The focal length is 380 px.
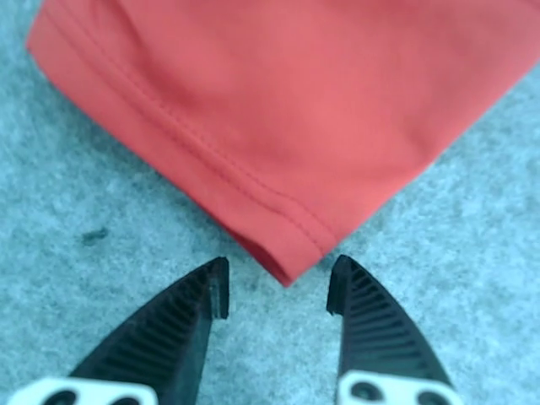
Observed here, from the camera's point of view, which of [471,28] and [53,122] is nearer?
[471,28]

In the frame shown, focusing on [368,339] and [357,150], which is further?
[357,150]

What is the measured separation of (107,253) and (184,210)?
3.0 centimetres

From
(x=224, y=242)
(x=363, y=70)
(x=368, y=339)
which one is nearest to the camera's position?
(x=368, y=339)

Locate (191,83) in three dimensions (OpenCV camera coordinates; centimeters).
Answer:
(-2.1, -3.3, 11.0)

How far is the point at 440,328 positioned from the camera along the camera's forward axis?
0.132 meters

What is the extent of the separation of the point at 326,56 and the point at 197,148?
0.046m

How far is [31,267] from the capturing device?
0.426 ft

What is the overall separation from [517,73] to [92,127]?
0.128 metres

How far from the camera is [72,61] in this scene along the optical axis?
0.352 feet

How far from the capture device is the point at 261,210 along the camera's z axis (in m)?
0.114

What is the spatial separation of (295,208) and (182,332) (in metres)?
0.046

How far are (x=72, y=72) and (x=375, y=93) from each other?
0.280 feet

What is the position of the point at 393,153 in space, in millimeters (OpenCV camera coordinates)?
(38, -13, 112)

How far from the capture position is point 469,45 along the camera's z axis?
10.5cm

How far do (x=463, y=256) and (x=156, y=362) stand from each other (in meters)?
0.102

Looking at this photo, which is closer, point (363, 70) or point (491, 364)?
point (363, 70)

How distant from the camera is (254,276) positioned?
0.431 ft

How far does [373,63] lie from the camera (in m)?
0.109

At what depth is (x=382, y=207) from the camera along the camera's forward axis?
127 millimetres

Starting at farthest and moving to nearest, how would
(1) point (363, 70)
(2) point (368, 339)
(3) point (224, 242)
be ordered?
(3) point (224, 242) > (1) point (363, 70) > (2) point (368, 339)

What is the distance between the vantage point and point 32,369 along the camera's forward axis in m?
0.133

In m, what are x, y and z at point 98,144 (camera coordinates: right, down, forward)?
(-0.054, -0.018, 0.126)
